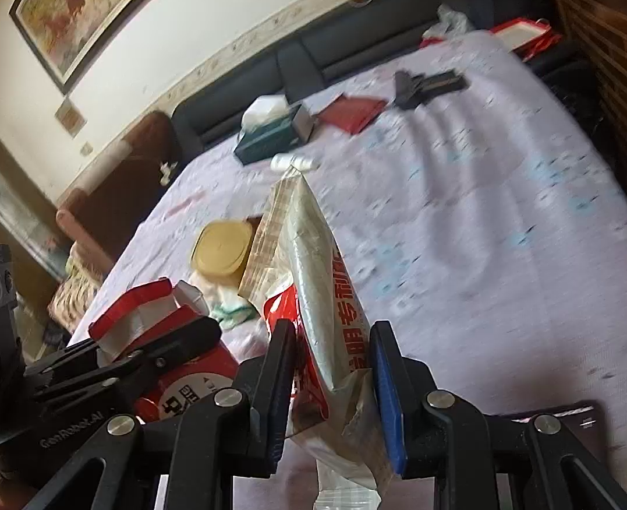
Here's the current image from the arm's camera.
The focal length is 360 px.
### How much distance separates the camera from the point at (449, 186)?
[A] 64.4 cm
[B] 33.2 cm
B

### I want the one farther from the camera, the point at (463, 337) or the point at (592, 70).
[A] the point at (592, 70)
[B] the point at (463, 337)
A

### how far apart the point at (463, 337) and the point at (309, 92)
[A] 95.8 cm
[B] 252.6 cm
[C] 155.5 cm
C

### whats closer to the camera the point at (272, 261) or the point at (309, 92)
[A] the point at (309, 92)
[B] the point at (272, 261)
B

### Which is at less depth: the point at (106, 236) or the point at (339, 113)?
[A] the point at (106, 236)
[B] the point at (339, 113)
B

